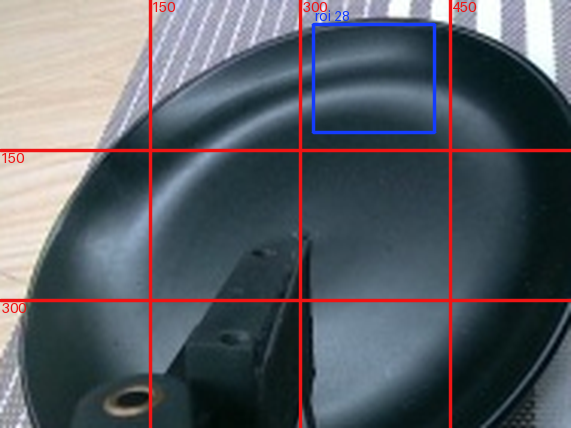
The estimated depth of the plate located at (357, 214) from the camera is twenty-five centimetres.
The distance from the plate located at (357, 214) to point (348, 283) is three centimetres.
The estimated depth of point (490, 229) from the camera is twenty-two centimetres.
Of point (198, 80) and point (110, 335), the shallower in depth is point (110, 335).
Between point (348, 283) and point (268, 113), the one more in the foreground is point (348, 283).
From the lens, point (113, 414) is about seven centimetres away.
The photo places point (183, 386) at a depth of seven centimetres.
